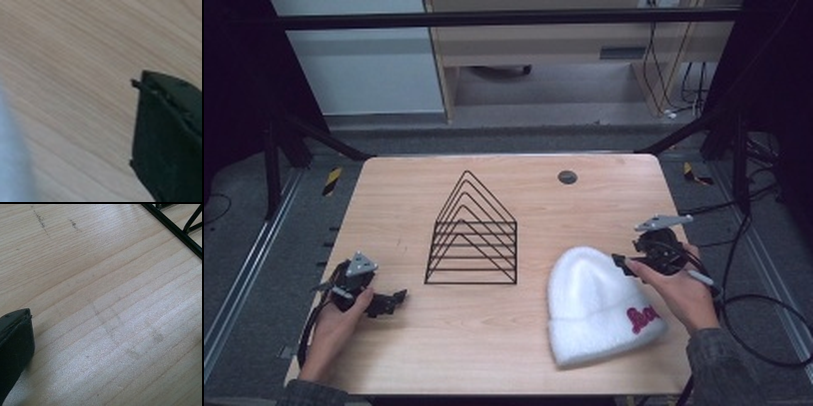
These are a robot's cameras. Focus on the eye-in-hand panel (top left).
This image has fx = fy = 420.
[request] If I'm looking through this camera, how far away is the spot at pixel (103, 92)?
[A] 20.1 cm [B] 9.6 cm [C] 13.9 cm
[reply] [A]
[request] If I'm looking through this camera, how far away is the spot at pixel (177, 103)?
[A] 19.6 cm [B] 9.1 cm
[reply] [B]
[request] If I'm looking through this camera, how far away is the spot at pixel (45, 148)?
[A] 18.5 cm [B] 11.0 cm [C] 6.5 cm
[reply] [A]
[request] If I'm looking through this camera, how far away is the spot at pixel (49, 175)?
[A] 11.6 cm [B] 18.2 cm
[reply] [B]
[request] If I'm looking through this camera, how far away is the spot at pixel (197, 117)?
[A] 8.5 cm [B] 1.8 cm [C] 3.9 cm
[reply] [A]
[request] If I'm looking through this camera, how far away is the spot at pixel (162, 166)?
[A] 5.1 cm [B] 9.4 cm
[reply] [B]
